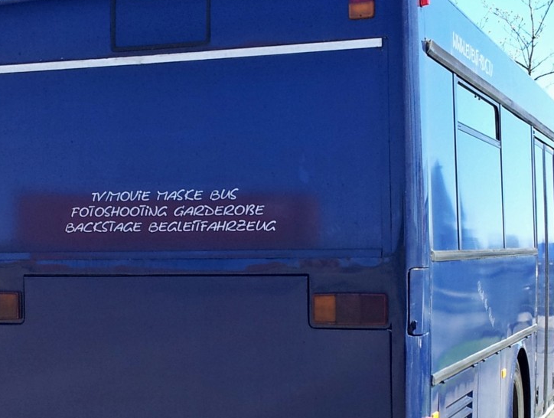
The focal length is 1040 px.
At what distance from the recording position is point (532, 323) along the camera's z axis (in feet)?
25.9

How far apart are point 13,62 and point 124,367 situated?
172cm

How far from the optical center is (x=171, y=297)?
201 inches

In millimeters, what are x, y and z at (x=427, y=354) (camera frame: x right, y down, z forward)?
(715, 693, 4906)

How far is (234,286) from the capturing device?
5006 mm

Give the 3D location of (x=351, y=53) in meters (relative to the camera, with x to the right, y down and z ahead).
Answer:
(0.35, -0.74, 4.94)

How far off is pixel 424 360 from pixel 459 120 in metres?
1.56

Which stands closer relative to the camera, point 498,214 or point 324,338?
point 324,338

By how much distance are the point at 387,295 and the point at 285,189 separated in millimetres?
709

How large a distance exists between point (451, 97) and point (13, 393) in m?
2.81

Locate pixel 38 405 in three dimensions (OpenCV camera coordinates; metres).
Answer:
(-1.23, 1.01, 5.29)

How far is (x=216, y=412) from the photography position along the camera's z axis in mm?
5021

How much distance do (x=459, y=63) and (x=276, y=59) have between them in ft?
4.21

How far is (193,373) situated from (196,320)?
260mm

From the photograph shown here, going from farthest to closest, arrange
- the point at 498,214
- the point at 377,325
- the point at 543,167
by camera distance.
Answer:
the point at 543,167 → the point at 498,214 → the point at 377,325

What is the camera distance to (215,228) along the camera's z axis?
16.5ft

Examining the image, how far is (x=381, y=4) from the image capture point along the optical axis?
4919mm

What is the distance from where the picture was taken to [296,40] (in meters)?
5.02

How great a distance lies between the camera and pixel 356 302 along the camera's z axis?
15.8 feet

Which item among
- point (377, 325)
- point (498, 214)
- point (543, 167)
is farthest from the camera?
point (543, 167)

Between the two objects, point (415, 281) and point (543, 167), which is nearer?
point (415, 281)

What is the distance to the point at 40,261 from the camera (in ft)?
17.4

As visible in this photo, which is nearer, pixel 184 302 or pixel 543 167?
pixel 184 302
